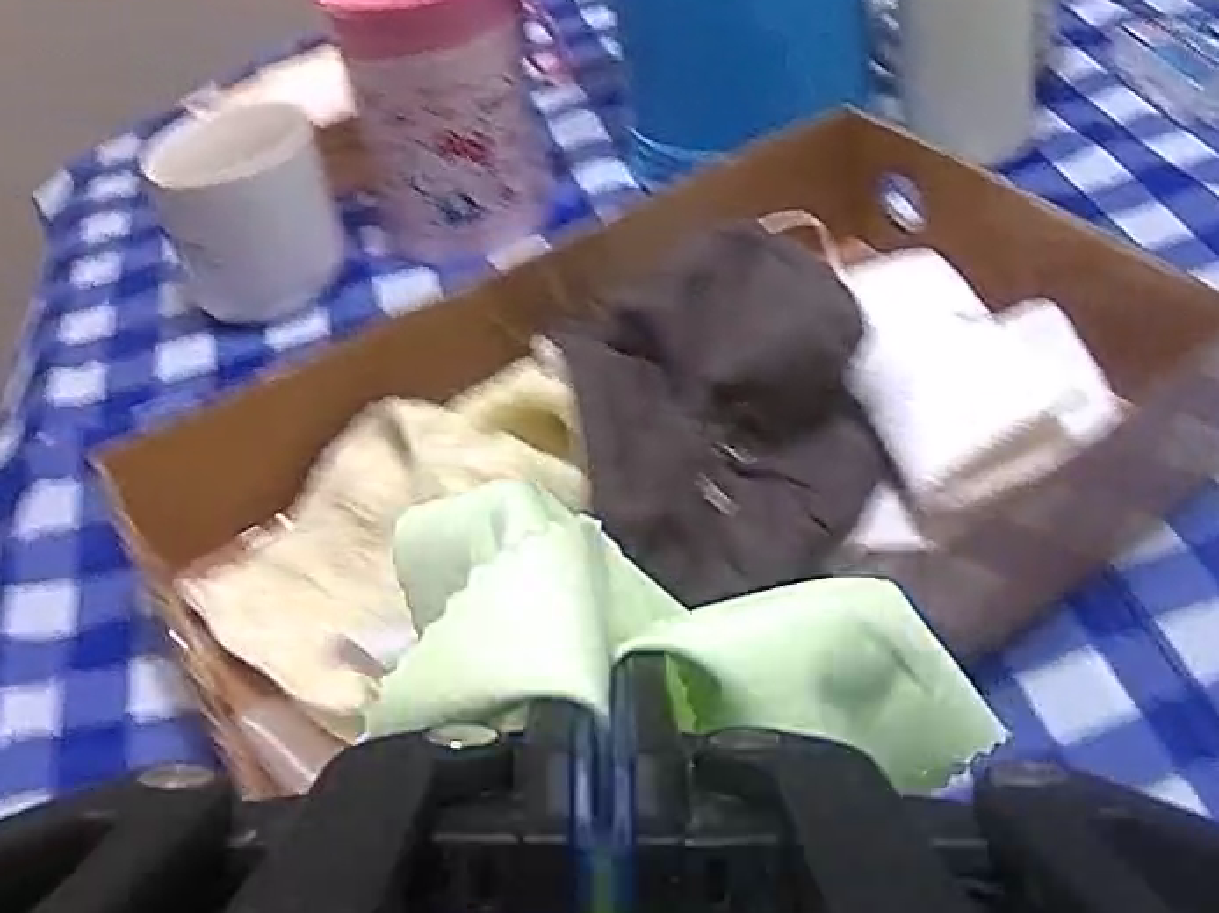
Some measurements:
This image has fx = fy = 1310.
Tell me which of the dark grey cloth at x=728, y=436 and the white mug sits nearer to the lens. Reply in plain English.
The closer one is the dark grey cloth.
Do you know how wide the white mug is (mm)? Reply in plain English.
Around 75 millimeters across.
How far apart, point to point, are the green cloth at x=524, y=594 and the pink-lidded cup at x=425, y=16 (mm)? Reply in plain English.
Estimated: 439 millimeters.
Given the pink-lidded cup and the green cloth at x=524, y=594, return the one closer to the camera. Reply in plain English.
The green cloth is the nearer one.
